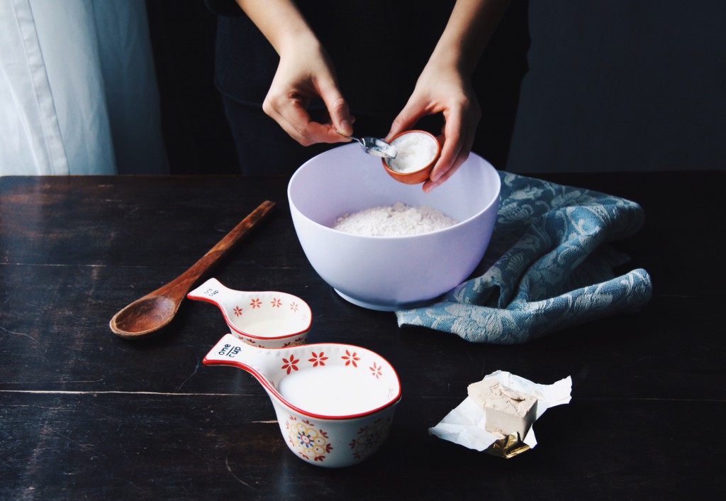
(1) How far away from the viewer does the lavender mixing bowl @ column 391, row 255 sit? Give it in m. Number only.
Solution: 0.947
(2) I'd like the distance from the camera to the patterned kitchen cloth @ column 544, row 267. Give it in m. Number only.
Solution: 1.048
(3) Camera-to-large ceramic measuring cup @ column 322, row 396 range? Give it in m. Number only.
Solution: 0.855
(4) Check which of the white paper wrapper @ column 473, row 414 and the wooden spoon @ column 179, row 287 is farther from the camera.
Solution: wooden spoon
